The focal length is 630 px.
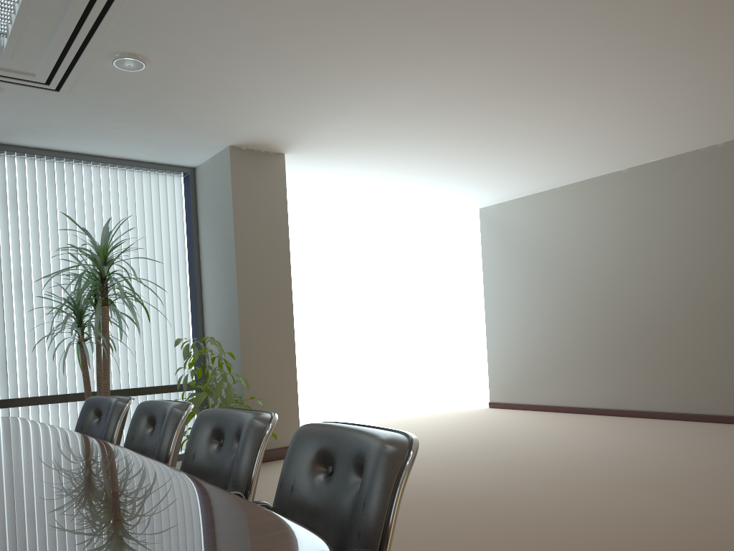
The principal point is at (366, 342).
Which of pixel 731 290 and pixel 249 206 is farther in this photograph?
pixel 731 290

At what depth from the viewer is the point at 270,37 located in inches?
156

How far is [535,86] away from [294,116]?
1.98 meters

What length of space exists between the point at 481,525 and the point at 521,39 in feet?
10.2

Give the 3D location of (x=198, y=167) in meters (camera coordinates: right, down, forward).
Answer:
(-1.75, -1.83, 6.59)

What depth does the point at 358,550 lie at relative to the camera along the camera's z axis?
4.92 ft

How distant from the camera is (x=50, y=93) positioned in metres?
4.57

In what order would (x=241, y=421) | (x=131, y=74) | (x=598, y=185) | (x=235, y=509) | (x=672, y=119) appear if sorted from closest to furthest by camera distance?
(x=235, y=509) → (x=241, y=421) → (x=131, y=74) → (x=672, y=119) → (x=598, y=185)

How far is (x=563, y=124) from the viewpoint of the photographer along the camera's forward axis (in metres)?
5.93

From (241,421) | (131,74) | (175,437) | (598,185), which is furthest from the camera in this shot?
(598,185)

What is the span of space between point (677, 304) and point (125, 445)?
632cm

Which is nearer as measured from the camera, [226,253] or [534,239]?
[226,253]

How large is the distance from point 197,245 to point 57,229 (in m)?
1.33

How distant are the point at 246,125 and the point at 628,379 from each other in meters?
5.40

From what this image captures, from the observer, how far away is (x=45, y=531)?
1.32m

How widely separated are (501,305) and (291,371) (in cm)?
419

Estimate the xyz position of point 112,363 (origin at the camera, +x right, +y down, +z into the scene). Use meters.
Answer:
(-2.50, 0.20, 6.23)

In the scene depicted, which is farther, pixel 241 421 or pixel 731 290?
pixel 731 290

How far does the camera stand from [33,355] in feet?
19.0

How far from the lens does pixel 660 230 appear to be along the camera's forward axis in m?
7.40

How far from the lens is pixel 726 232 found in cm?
683

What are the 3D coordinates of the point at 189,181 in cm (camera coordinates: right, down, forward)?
(-186, -169, 664)

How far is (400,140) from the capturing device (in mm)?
6127
